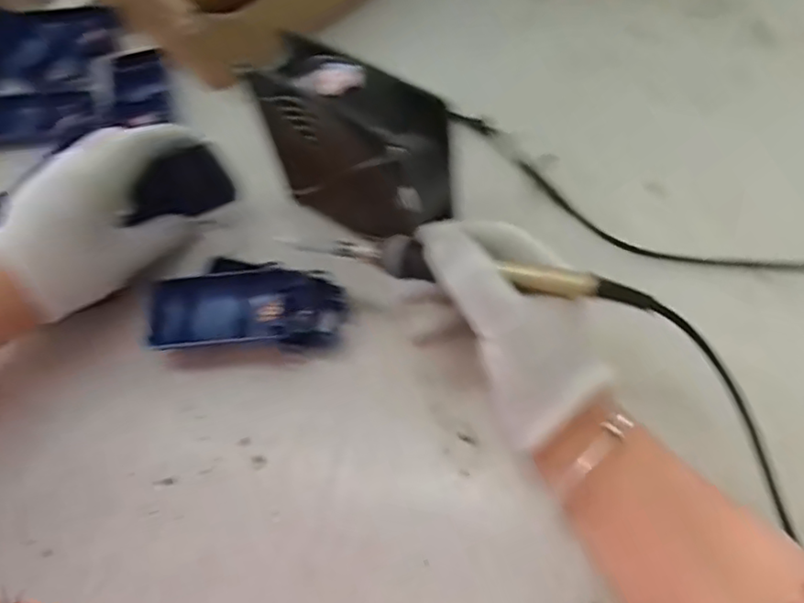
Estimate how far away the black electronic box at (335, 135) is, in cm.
38.2
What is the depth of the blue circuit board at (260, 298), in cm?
38.7
